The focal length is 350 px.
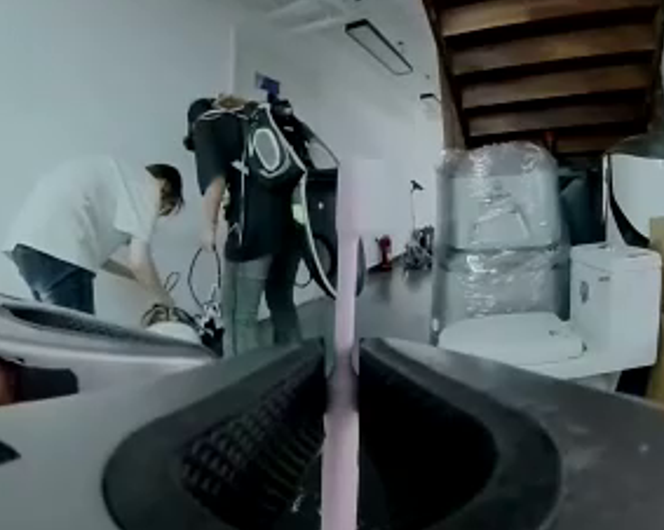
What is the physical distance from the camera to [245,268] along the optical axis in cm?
132.5

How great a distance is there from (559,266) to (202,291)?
1.89m

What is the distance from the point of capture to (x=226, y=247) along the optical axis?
1328 millimetres

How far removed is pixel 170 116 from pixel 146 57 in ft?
1.21

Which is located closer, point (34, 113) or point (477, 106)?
point (34, 113)

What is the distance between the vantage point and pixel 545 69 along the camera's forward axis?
1.72 m

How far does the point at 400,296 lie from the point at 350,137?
5.565 feet

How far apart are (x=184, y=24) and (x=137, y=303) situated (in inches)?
66.22

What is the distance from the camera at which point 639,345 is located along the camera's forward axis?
867mm

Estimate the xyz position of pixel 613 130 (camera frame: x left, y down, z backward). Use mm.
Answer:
(-1953, -810, -1926)

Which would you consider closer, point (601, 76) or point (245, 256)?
point (245, 256)

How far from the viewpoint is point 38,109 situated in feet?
4.12

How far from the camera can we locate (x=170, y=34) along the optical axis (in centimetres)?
170.5

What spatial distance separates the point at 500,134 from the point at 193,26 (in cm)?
223.3

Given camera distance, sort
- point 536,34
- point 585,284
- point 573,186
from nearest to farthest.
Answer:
point 585,284 < point 536,34 < point 573,186

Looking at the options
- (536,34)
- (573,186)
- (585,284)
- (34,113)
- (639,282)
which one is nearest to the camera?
(639,282)

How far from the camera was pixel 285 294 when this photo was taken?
1663 mm

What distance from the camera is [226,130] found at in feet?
4.03

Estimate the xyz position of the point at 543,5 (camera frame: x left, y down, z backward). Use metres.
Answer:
(-1.114, -1.263, -1.324)

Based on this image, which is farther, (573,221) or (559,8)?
(573,221)

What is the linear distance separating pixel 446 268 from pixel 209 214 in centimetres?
100.8

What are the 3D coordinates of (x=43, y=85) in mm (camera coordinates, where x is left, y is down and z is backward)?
(1367, -741, -1241)

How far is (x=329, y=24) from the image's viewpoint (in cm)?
239.4
